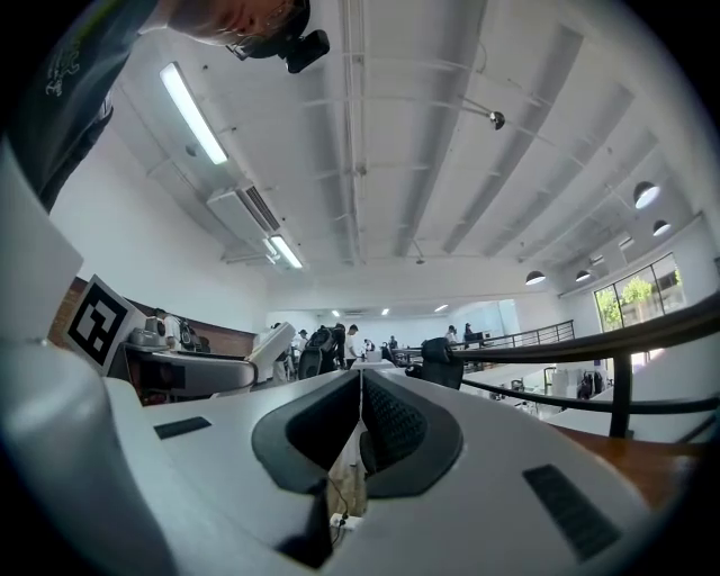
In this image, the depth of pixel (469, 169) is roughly 238 centimeters.
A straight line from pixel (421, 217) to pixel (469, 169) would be 132 centimeters long.
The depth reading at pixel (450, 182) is 271 centimeters.
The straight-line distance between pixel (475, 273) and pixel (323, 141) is 526 centimeters.
